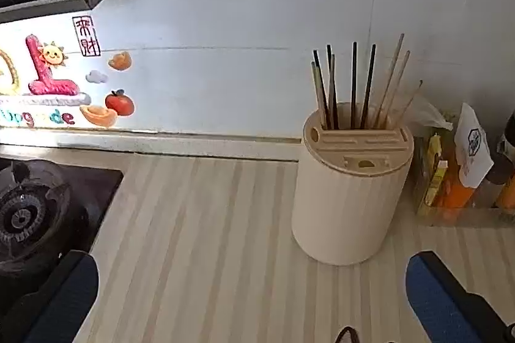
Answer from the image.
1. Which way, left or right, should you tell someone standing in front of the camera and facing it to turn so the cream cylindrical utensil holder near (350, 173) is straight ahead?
Left.
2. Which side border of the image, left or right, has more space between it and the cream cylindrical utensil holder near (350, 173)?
Left.
